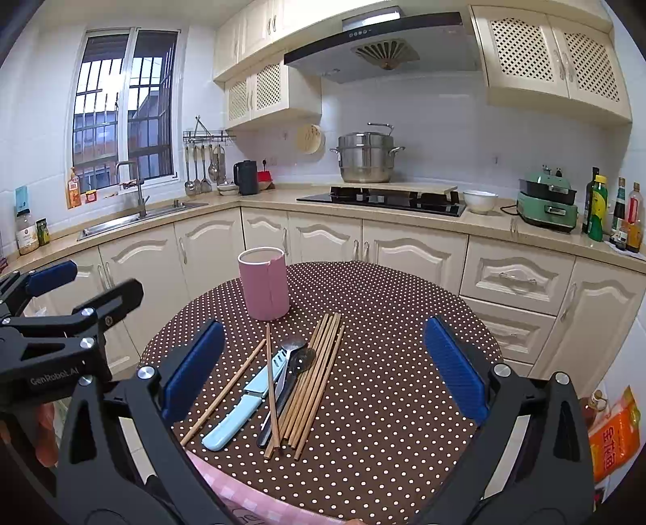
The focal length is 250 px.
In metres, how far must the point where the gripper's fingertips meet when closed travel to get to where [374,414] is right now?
0.202

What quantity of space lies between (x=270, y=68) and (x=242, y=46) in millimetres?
331

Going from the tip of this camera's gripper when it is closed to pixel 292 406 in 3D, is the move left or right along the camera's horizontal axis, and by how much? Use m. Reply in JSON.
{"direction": "left", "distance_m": 0.041}

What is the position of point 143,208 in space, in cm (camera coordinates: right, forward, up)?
(-118.0, 128.9, 26.4)

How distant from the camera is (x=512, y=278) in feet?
2.115

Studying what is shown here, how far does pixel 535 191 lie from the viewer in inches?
24.40

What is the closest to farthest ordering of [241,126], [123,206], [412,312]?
[412,312], [123,206], [241,126]

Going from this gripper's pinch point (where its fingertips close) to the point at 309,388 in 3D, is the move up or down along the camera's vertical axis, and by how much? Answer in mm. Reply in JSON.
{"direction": "down", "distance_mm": 142}

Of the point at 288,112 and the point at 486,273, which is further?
the point at 288,112

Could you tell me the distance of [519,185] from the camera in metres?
0.955

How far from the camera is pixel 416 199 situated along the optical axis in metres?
1.076

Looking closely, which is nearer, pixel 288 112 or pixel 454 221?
pixel 454 221

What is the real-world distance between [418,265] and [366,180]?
503 millimetres

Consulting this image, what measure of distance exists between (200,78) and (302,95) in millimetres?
934

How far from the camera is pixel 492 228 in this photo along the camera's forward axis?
0.652 m

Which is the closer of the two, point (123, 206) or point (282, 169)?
point (123, 206)

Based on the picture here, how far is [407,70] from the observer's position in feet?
3.614

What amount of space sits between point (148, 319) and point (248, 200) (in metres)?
0.895

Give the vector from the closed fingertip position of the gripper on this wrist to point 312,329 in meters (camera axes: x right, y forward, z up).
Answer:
(-0.022, 0.280, -0.100)

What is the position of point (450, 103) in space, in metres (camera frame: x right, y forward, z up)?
(0.676, 1.044, 0.779)

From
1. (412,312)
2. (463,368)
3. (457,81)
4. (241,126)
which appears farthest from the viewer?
(241,126)

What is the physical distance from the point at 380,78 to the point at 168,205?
1.635 meters

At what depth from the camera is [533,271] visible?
0.593 m

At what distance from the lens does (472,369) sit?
2.87 inches

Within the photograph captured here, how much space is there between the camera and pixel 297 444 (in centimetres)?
20.9

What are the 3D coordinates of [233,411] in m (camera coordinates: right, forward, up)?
(-0.112, 0.245, -0.201)

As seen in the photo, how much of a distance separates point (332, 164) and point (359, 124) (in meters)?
0.341
